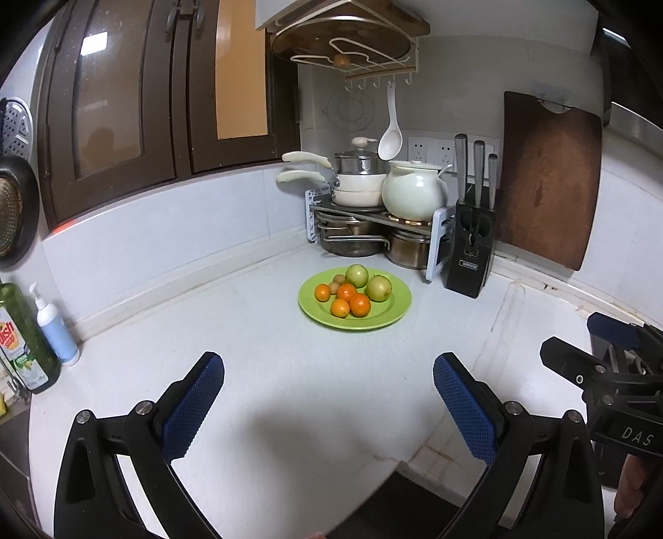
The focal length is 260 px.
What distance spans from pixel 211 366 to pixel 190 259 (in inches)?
21.75

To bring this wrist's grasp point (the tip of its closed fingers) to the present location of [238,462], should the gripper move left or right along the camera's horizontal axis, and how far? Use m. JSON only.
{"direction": "left", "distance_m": 0.103}

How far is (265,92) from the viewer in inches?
23.42

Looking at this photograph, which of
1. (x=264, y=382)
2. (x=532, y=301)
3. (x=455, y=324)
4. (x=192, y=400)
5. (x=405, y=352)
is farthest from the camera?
(x=532, y=301)

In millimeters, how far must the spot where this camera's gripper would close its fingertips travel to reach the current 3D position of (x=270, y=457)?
206

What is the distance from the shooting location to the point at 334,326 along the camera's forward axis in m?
0.41

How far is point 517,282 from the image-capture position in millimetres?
542

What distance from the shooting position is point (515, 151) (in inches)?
16.61

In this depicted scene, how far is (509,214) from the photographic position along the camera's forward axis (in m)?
0.50

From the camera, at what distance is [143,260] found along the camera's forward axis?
47.0 centimetres

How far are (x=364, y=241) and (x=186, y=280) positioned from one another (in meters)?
0.46

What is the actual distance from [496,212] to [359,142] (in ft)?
1.31

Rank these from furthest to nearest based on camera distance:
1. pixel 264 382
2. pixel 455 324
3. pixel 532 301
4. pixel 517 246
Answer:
pixel 517 246 > pixel 532 301 > pixel 455 324 > pixel 264 382

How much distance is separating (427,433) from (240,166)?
72.9cm

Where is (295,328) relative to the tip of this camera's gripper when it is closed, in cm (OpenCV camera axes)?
(-5.7, 4.9, 30.8)

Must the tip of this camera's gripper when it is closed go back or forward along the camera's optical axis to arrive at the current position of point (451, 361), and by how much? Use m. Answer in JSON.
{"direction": "back", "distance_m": 0.033}

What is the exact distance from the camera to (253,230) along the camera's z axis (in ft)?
2.18

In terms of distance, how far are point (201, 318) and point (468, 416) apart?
19.66 inches

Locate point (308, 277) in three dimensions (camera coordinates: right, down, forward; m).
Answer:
(-0.048, -0.009, 0.607)

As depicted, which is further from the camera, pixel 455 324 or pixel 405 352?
pixel 455 324

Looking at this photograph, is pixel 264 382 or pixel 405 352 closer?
pixel 264 382

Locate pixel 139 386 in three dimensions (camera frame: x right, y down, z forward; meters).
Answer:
(-0.305, 0.171, 0.301)

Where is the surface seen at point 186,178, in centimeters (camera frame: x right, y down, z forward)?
(-35.8, -25.7, 53.3)

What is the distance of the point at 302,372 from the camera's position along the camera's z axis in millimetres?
352

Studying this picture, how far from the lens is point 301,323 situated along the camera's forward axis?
0.45 m

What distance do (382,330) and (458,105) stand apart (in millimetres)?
603
